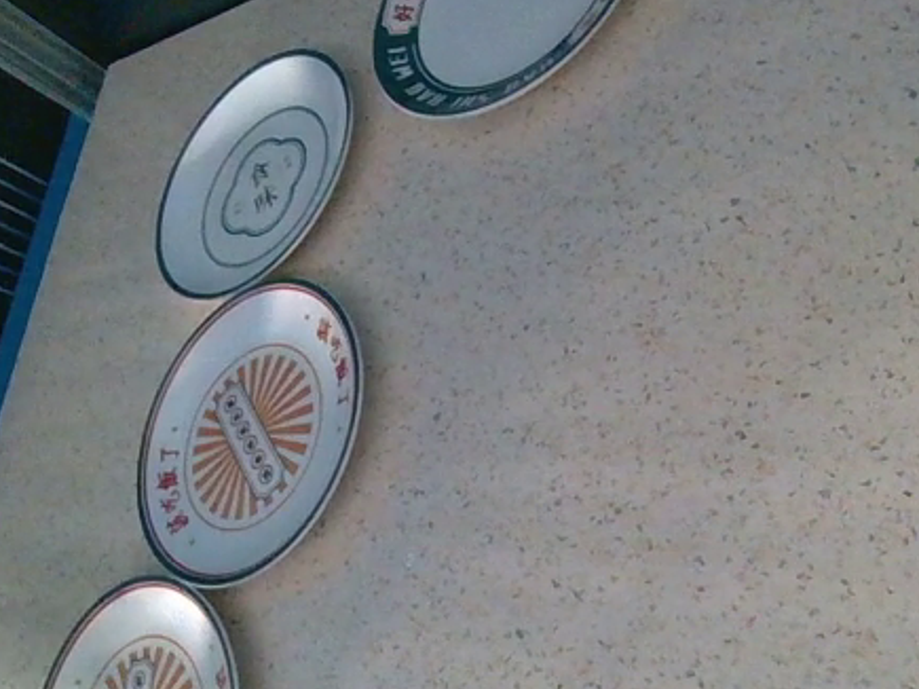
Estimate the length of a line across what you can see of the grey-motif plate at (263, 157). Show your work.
Real size ≈ 17.8 cm
Opposite edges: (184, 292), (325, 57)
Apparent size = √((325 - 184)² + (292 - 57)²) = 274 px
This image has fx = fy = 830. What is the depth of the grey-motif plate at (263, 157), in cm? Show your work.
Distance = focal length · real size / apparent size = 830 · 17.8 / 274 = 53.9 cm
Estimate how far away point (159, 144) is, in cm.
64.7
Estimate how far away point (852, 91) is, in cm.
34.0
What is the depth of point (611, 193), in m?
0.39
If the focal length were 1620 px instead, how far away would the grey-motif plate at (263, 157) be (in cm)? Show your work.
Distance = focal length · real size / apparent size = 1620 · 17.8 / 274 = 105.2 cm
